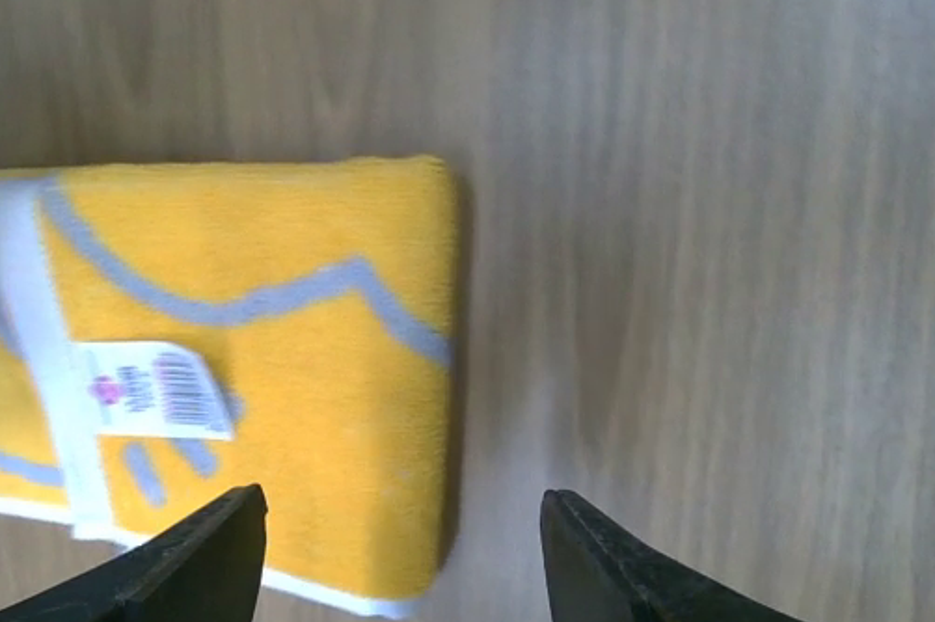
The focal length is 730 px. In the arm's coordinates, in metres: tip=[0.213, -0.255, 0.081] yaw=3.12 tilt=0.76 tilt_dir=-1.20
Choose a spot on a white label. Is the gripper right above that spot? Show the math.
White label: pixel (149, 388)
Where the gripper would land: (490, 435)
Gap right in the picture: about -0.098 m
Gap up in the picture: about 0.013 m
Picture right, in the arm's axes = (cos(yaw), sin(yaw)) = (cos(3.12), sin(3.12)) = (-1.000, 0.022)
Picture up, in the arm's axes = (-sin(yaw), cos(yaw)) = (-0.022, -1.000)
Move = gap right * picture right + gap up * picture up = -0.098 * (-1.000, 0.022) + 0.013 * (-0.022, -1.000) = (0.098, -0.015) m
Goal = tip + move = (0.213, -0.255) + (0.098, -0.015) = (0.311, -0.270) m
Distance to move = sqrt(0.098^2 + (-0.015)^2) = 0.099 m
Lined up (within 0.02 m)? 0.099 >= 0.02, so no
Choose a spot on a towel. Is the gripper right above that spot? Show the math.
Towel: pixel (298, 280)
Where the gripper would land: (490, 435)
Gap right in the picture: about -0.047 m
Gap up in the picture: about 0.044 m
Picture right, in the arm's axes = (cos(yaw), sin(yaw)) = (cos(3.12), sin(3.12)) = (-1.000, 0.022)
Picture up, in the arm's axes = (-sin(yaw), cos(yaw)) = (-0.022, -1.000)
Move = gap right * picture right + gap up * picture up = -0.047 * (-1.000, 0.022) + 0.044 * (-0.022, -1.000) = (0.046, -0.045) m
Goal = tip + move = (0.213, -0.255) + (0.046, -0.045) = (0.259, -0.300) m
Distance to move = sqrt(0.046^2 + (-0.045)^2) = 0.064 m
Lined up (within 0.02 m)? 0.064 >= 0.02, so no
